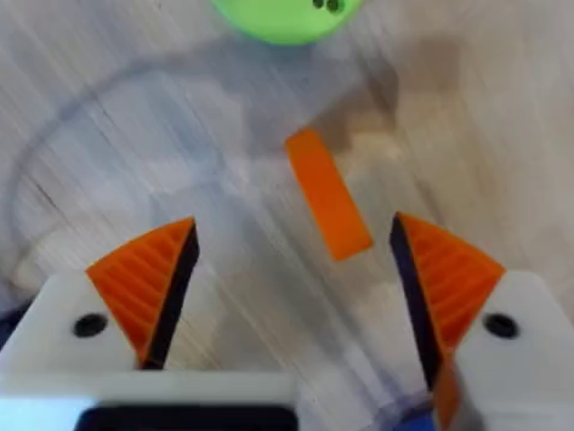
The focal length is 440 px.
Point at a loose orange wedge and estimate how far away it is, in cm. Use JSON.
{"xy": [328, 193], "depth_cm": 19.9}
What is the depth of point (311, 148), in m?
0.228
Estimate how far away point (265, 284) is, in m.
0.301
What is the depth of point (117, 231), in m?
0.279
